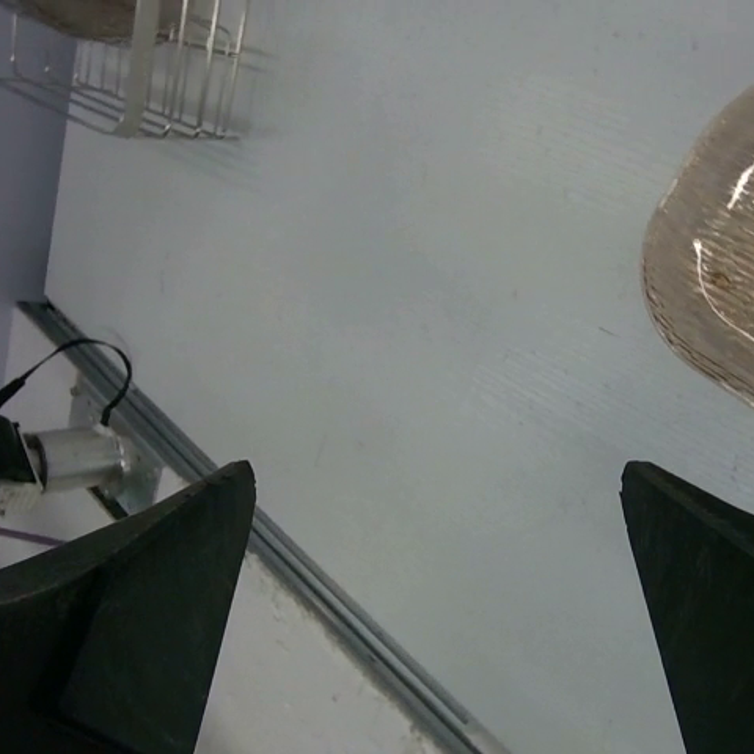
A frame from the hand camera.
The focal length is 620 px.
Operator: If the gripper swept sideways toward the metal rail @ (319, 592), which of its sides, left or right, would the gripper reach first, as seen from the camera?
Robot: right
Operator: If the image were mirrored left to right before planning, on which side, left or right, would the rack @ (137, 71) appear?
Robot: right
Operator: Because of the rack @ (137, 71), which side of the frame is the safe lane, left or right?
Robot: right
